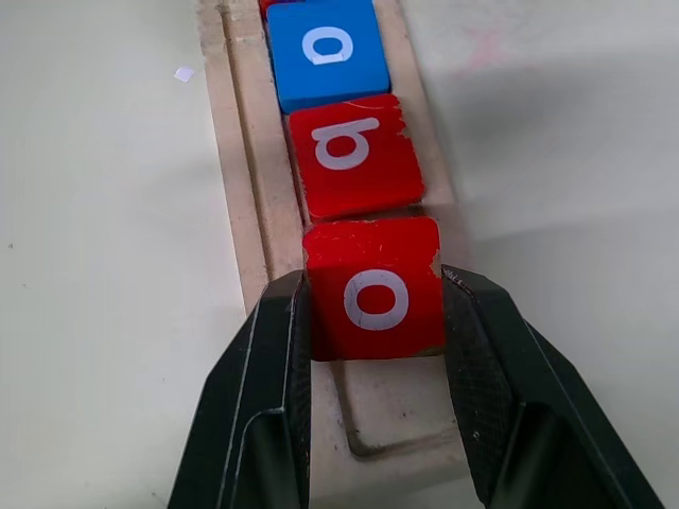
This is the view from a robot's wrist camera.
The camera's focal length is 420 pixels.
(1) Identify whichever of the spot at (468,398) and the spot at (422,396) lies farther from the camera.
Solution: The spot at (422,396).
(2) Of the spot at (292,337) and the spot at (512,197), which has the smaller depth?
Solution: The spot at (292,337).
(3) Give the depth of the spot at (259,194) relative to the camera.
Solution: About 12 cm.
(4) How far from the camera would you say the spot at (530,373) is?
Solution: About 6 cm.
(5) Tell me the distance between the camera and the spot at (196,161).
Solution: About 13 cm.
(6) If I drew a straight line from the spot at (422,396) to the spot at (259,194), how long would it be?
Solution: About 7 cm.
